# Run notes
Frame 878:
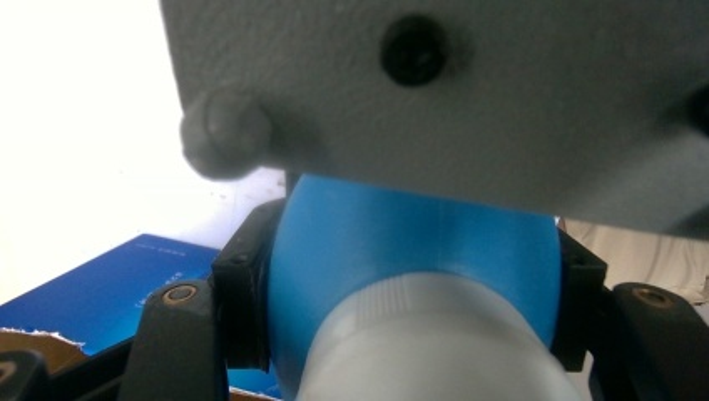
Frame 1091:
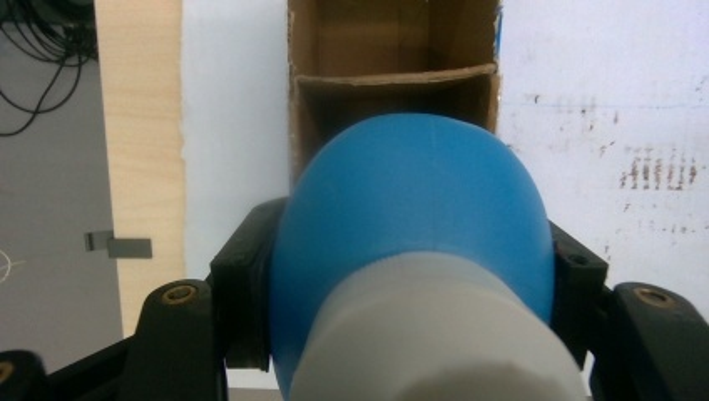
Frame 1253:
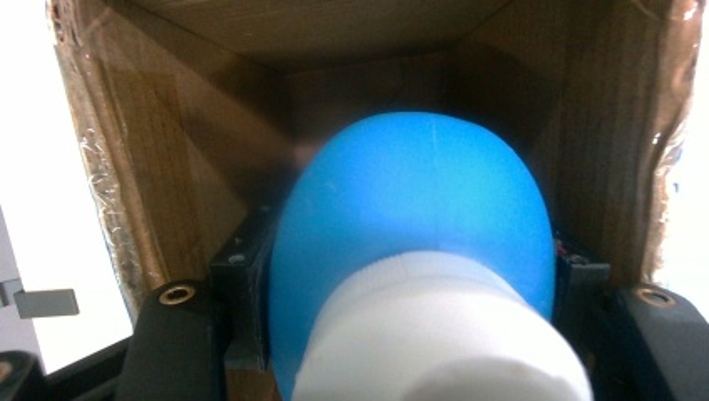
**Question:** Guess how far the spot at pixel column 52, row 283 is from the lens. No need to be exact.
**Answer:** About 27 cm.

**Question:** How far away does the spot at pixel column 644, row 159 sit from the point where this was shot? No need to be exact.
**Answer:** About 6 cm.

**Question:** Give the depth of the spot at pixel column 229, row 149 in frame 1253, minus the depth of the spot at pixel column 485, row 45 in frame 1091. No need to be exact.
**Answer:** -7 cm.

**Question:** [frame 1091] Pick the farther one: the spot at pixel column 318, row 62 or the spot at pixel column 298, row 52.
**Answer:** The spot at pixel column 318, row 62.

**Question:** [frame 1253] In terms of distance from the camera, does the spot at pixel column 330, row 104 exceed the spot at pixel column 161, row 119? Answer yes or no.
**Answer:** Yes.

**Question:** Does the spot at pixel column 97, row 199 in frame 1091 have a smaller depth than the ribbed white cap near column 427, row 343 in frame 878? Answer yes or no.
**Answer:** No.

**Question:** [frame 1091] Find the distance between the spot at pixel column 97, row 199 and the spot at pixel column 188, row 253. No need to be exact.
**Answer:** About 88 cm.

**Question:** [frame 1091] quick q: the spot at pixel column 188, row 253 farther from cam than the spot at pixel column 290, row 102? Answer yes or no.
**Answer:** Yes.

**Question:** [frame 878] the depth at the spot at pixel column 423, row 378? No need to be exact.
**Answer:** About 5 cm.

